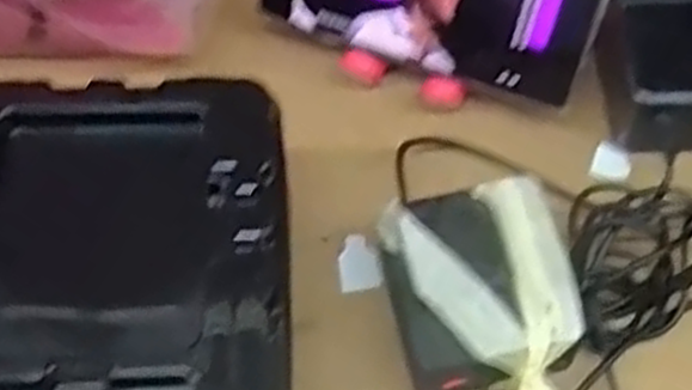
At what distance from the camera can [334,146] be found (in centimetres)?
48.3

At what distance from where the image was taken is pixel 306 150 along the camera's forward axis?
1.580ft

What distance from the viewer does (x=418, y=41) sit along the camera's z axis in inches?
18.25

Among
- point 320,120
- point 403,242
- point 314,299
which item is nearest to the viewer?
point 403,242

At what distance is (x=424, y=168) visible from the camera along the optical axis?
45.5 centimetres

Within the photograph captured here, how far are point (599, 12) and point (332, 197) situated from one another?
154mm

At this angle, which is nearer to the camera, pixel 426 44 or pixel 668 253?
pixel 668 253

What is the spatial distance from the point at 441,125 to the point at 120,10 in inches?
6.53

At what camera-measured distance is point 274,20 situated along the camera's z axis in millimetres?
481

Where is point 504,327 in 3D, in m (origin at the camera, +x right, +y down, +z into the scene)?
(0.064, 0.053, 0.379)

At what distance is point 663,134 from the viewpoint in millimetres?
439

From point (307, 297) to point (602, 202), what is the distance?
141 millimetres

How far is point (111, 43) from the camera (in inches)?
17.59

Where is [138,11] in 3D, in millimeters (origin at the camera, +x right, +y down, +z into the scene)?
(-91, -81, 422)

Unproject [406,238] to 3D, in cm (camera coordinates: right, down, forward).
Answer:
(2.5, 1.8, 38.9)

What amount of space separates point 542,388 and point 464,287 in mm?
52

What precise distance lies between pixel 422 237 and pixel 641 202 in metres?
0.106

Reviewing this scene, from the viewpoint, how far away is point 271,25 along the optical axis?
0.483 metres

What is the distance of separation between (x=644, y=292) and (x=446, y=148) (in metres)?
0.116

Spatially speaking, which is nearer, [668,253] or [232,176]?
[232,176]

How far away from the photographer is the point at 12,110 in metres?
0.363

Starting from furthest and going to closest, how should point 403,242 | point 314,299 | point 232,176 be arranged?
point 314,299 > point 403,242 > point 232,176

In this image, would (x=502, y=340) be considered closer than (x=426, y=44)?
Yes
